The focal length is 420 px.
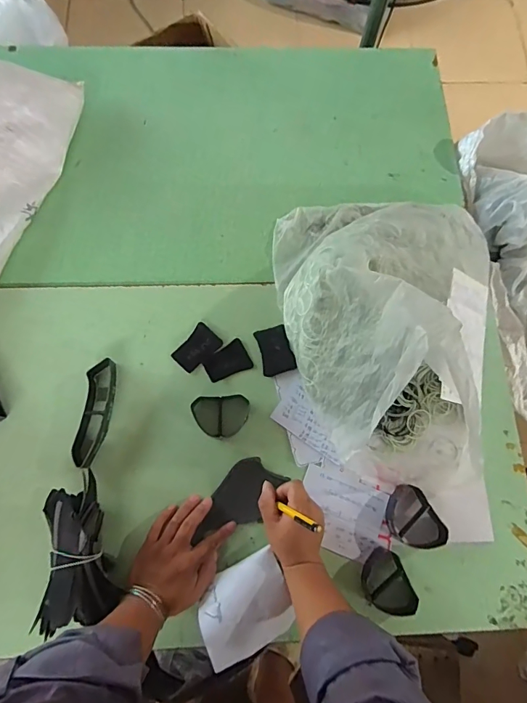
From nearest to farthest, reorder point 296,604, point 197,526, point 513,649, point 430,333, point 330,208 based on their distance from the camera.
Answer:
point 430,333, point 296,604, point 197,526, point 330,208, point 513,649

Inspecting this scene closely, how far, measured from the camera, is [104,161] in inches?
30.22

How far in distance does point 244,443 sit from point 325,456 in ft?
0.406

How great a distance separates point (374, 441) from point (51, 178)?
0.716 metres

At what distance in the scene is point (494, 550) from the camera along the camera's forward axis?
61.2cm

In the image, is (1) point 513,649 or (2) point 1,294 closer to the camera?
(2) point 1,294

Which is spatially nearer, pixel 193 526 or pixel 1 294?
pixel 193 526

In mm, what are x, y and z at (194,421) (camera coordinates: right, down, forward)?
(-106, 107, 638)

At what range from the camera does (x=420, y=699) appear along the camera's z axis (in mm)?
382

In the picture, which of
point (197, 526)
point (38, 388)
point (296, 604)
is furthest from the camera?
point (38, 388)

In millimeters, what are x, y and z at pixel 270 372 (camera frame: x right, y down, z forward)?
(11, 34, 662)

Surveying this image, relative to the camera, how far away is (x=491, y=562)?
60.9 centimetres

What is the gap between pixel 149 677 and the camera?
0.737m

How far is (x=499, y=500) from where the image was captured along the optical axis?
628mm

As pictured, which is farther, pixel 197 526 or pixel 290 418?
pixel 290 418

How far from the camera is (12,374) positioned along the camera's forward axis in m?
0.646

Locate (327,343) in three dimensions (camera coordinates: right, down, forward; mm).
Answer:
(92, -11, 603)

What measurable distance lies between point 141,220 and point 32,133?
9.29 inches

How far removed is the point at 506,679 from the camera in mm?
1228

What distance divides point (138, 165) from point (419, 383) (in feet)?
2.065

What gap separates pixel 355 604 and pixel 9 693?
0.429 meters

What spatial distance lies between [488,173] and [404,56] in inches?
12.48

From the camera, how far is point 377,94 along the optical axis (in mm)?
825
